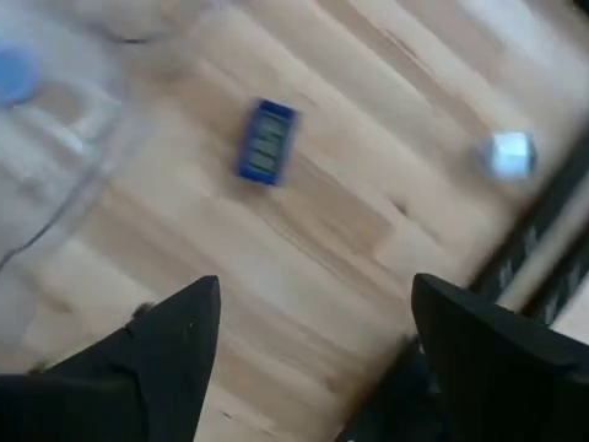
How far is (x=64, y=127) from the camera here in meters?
0.297

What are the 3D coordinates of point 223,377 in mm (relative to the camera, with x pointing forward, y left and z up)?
(331, 59, -132)

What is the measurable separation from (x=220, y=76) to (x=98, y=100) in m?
0.094

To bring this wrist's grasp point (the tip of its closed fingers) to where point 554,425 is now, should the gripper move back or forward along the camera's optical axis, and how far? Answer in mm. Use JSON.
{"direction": "back", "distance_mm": 50}

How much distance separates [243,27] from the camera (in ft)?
1.013

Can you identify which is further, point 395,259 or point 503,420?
point 395,259

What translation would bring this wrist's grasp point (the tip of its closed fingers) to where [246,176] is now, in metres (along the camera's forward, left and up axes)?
(0.199, 0.046, 0.054)

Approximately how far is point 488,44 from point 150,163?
29.9 cm

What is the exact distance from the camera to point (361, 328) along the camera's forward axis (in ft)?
1.129

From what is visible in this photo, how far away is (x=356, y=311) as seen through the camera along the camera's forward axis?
0.342 meters

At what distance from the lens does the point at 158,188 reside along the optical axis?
31.1 centimetres

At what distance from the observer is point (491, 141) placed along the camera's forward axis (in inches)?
13.61

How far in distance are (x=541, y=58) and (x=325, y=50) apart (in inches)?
7.54

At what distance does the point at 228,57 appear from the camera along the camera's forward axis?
30.9 centimetres

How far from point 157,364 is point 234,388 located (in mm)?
295

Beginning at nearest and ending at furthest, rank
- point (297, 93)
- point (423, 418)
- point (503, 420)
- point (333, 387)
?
point (503, 420) < point (423, 418) < point (297, 93) < point (333, 387)

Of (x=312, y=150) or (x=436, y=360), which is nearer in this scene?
(x=436, y=360)

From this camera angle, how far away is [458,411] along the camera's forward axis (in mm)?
86

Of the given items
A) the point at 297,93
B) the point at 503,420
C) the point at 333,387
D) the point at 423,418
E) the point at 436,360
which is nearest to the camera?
the point at 503,420

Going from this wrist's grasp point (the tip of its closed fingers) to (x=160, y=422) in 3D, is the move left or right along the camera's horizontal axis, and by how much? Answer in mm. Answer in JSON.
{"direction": "left", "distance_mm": 31}

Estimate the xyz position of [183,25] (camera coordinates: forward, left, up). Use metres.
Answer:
(0.302, 0.086, 0.151)

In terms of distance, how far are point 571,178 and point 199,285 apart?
0.372 m

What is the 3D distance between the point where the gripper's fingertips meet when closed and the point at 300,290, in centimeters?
22.8

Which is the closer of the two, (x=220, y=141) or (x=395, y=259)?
(x=220, y=141)

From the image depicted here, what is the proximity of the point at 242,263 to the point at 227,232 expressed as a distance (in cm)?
2.8

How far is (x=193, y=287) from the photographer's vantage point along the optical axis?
95mm

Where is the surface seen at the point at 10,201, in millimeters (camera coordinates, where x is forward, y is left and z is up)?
(296, 217, 15)
